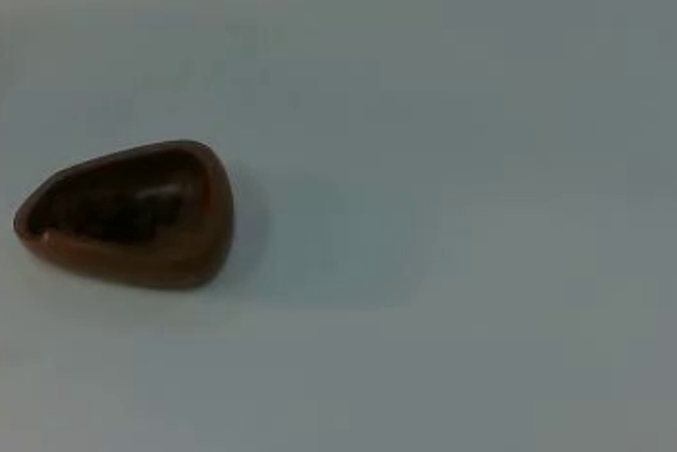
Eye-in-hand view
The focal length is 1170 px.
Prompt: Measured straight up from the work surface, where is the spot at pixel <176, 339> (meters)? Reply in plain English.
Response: Measured up from the work surface, the spot at pixel <176, 339> is at 0.000m.

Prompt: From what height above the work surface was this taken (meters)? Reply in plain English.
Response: The lens's height over the work surface is 0.388m.

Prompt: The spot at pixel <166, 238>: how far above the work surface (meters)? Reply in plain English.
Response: Relative to the work surface, the height of the spot at pixel <166, 238> is 0.022m.

